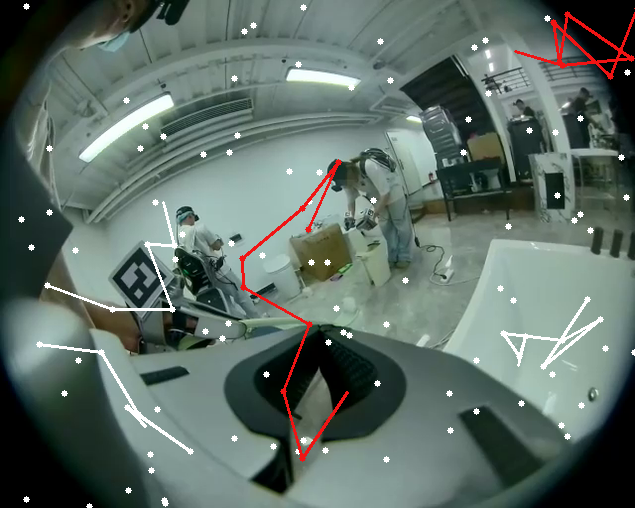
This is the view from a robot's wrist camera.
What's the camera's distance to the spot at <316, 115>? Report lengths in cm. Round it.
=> 212
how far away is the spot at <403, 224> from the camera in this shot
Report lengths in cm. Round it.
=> 143
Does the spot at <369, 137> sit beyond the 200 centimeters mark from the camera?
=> Yes.
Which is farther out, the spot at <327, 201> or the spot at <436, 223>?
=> spot at <327, 201>
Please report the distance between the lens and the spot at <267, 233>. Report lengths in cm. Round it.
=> 242
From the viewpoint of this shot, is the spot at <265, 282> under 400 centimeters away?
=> Yes.
